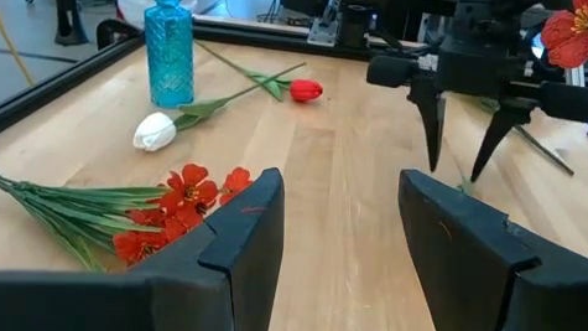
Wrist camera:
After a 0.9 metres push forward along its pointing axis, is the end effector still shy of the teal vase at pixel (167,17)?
No.

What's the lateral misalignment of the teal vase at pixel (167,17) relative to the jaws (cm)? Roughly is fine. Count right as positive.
-17

